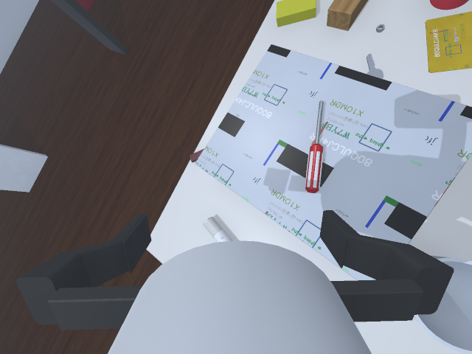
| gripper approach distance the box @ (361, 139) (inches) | 4.3 |
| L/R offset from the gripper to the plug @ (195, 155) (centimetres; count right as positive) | -7.3 |
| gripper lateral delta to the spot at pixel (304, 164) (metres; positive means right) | 0.083 |
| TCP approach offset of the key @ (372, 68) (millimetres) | 230 |
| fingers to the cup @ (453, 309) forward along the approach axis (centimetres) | 3.4 |
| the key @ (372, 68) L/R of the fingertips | right |
